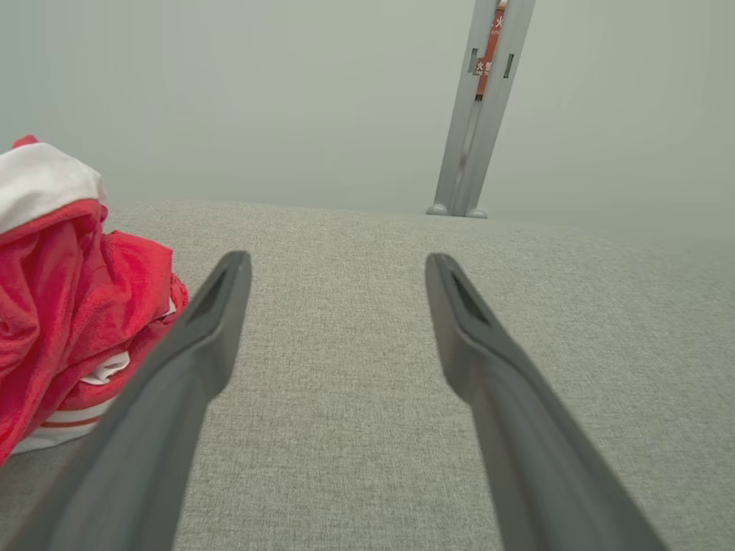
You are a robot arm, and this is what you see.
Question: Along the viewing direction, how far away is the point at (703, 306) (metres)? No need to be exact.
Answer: Estimated at 0.37 metres.

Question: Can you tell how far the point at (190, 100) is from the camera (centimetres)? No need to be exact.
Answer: I'd estimate 64 centimetres.

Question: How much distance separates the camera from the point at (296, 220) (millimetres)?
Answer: About 419 millimetres from the camera.

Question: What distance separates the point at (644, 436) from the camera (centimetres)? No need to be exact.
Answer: 26 centimetres or so.

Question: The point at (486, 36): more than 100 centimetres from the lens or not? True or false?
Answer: False.

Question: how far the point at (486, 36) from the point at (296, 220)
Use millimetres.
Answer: approx 437 millimetres

